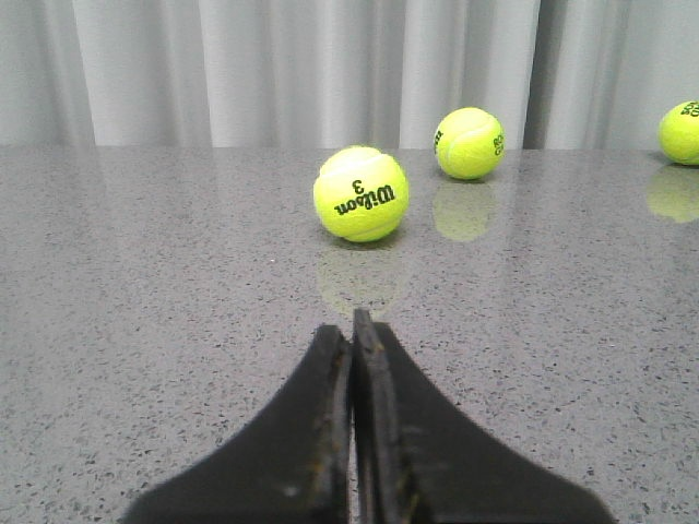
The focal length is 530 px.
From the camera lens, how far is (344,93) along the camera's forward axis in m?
0.648

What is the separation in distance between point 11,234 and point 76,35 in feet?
1.078

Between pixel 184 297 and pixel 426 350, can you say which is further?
pixel 184 297

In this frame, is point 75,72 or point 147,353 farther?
point 75,72

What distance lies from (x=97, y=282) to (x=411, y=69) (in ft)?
1.421

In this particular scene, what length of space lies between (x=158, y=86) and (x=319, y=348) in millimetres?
648

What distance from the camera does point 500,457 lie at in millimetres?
69

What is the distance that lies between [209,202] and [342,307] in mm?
227

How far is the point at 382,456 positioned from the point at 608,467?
156mm

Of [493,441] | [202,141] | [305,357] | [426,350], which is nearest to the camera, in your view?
[493,441]

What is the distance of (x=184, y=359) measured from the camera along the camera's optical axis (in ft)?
0.863

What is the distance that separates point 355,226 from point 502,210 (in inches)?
6.10

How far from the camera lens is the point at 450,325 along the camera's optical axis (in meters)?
0.288

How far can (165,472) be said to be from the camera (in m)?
0.199

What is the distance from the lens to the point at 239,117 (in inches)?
26.36

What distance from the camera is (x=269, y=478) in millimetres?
63

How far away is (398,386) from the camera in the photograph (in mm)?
90

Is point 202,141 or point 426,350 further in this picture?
point 202,141

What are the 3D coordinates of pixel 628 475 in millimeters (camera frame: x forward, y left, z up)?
(195, -100, -86)

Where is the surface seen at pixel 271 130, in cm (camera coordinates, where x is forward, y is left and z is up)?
(69.2, 10.2, 13.9)

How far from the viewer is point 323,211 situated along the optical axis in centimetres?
37.5

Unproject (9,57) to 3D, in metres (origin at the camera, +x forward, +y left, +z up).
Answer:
(0.662, 0.419, 0.222)

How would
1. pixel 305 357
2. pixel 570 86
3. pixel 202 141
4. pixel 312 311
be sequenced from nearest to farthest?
pixel 305 357 → pixel 312 311 → pixel 570 86 → pixel 202 141
